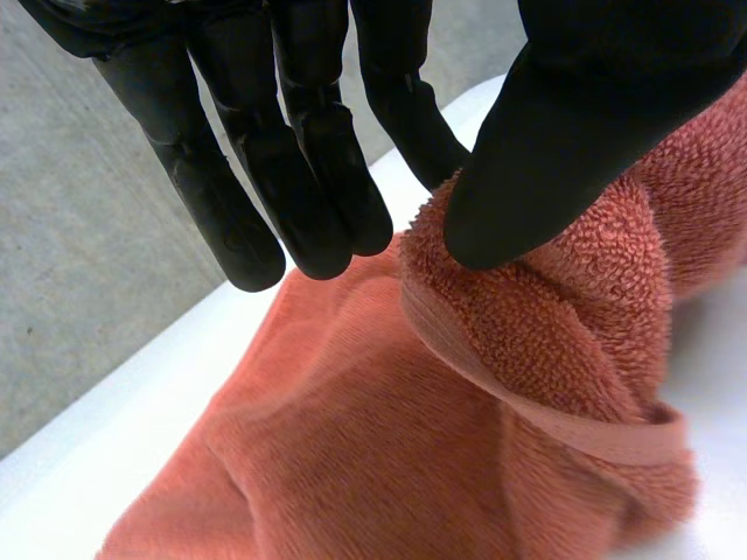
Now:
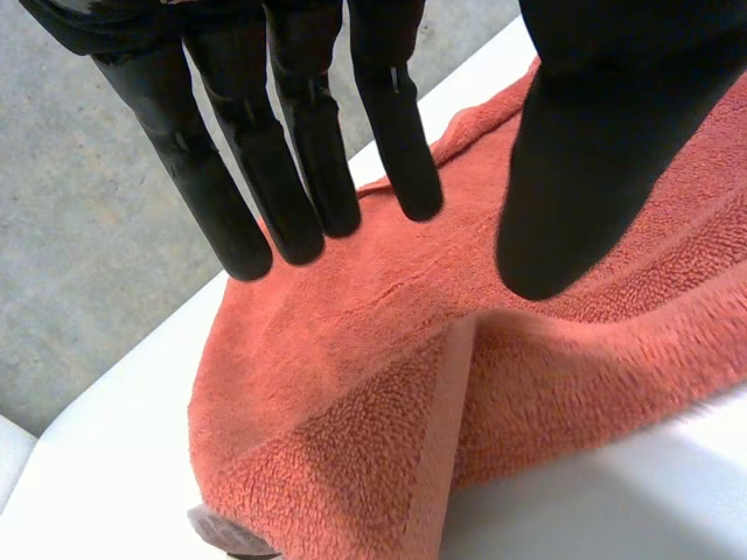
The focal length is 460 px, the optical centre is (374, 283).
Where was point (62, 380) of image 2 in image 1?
out of view
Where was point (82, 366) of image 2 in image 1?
out of view
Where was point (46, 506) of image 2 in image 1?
out of view
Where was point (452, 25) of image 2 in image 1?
hidden
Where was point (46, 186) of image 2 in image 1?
out of view
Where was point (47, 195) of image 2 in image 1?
out of view
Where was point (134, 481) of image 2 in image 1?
out of view
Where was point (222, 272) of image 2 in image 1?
[56, 419]
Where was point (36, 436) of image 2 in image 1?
out of view
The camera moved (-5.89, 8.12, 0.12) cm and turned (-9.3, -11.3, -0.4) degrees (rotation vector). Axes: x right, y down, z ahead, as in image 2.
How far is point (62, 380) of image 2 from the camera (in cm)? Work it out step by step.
Match in image 1: out of view, so can't triangulate
Estimated depth ≈ 58.6 cm
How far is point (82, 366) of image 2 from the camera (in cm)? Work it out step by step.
Match in image 1: out of view, so can't triangulate
Estimated depth ≈ 59.2 cm
